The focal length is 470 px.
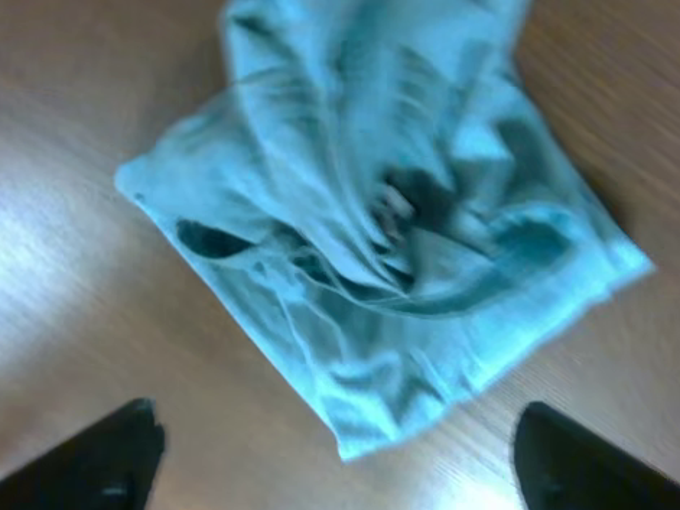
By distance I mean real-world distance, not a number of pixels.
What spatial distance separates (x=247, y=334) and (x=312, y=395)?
52mm

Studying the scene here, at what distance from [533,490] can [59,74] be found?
332 mm

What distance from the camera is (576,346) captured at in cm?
25.7

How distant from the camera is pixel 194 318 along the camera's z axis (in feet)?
0.985

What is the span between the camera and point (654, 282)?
0.244 metres

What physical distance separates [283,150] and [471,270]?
10.2 centimetres

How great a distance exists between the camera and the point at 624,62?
0.230 m

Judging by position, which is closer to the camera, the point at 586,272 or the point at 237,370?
the point at 586,272

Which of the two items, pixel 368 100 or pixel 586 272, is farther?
pixel 586 272

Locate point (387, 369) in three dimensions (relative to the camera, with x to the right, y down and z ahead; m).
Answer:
(0.025, 0.060, 0.248)

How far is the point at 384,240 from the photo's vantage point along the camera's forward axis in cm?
20.1

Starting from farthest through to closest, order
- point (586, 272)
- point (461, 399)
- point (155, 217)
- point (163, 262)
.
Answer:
point (163, 262)
point (461, 399)
point (155, 217)
point (586, 272)

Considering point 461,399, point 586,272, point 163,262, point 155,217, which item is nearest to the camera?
point 586,272

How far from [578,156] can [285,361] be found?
19.5 cm

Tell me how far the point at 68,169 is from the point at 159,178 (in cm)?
11.0

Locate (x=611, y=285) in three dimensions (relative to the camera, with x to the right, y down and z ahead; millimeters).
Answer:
(144, 16, 248)

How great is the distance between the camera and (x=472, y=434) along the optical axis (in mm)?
277

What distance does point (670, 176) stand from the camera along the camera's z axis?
0.234 meters

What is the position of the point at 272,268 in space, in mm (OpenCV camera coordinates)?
(-36, 7, 251)

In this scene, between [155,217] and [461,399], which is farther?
[461,399]

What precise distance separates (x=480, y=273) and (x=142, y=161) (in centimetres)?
17.9

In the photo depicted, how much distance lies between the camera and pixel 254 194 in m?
0.217

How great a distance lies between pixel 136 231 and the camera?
298 millimetres
